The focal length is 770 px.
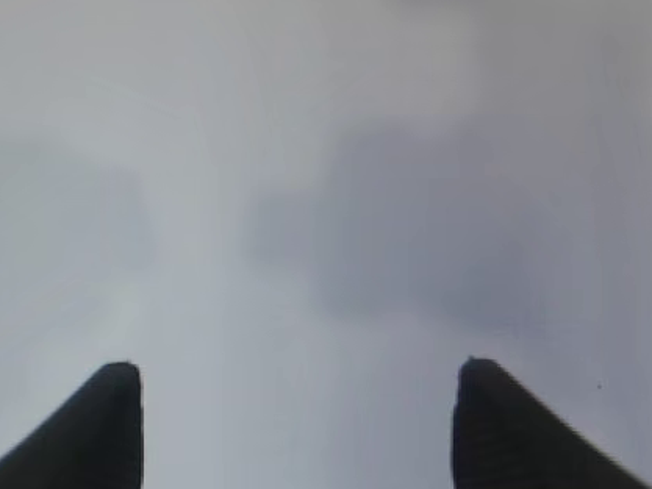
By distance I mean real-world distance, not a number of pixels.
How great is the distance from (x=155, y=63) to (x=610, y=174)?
0.529 feet

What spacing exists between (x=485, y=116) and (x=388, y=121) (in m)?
0.034

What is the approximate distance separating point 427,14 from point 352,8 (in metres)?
0.027

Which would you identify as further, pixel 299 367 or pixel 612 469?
pixel 299 367

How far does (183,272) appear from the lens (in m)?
0.251

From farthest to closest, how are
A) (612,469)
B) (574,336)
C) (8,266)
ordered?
(574,336) > (8,266) > (612,469)

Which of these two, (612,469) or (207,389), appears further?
(207,389)

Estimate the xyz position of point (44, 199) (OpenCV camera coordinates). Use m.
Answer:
(-0.092, -0.015, 0.247)

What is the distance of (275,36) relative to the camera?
263mm

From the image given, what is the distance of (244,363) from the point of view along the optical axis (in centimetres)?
25.0

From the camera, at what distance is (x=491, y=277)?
263mm

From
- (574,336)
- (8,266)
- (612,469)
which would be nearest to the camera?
(612,469)

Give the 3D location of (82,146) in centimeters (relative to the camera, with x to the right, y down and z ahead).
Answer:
(-8.1, -3.3, 25.1)

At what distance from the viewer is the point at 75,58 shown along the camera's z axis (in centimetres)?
25.3

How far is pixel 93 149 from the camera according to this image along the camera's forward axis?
25.1cm

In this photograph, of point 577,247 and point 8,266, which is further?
point 577,247

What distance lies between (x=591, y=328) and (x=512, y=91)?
0.085m

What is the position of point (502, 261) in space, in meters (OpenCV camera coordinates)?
(0.060, 0.006, 0.264)

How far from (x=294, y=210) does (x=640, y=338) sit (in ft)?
0.406

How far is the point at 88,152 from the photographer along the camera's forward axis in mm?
251

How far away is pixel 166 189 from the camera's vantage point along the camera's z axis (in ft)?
0.829

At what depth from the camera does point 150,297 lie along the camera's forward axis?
24.9cm

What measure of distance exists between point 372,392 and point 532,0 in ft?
0.487
